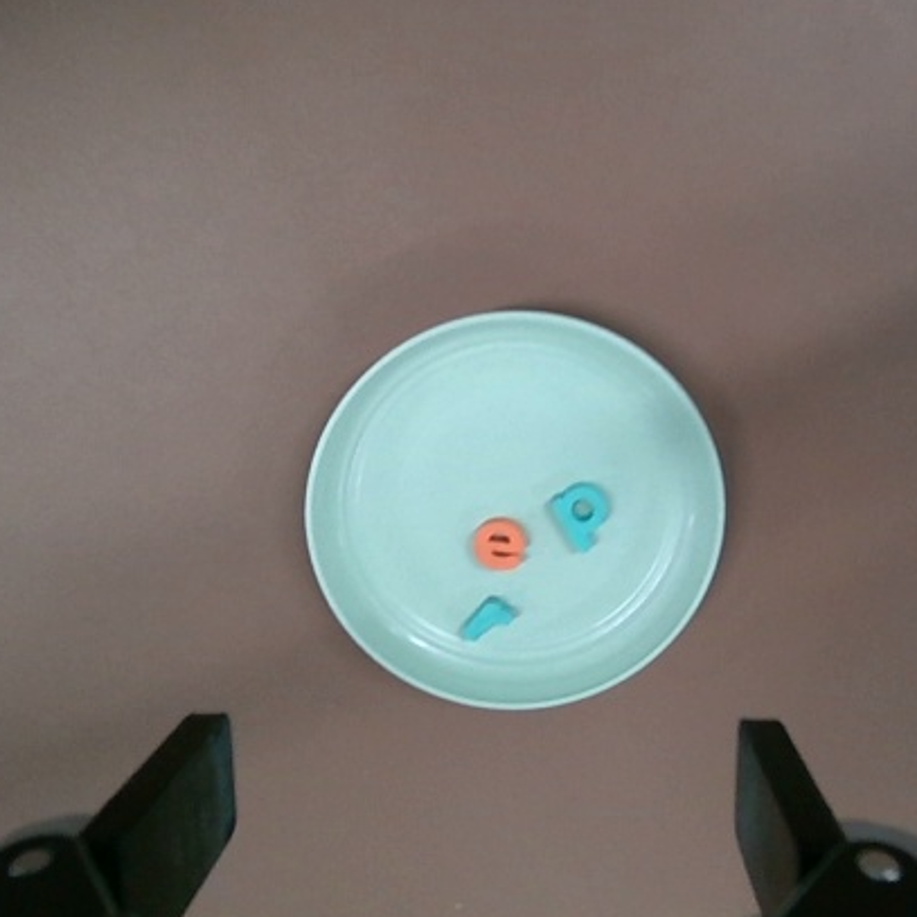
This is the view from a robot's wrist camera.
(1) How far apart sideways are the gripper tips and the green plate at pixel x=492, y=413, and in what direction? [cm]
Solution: left by 1.5cm
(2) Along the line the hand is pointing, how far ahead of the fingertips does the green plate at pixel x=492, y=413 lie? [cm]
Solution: 26.4cm
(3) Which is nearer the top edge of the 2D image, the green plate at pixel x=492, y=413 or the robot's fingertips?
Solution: the green plate at pixel x=492, y=413
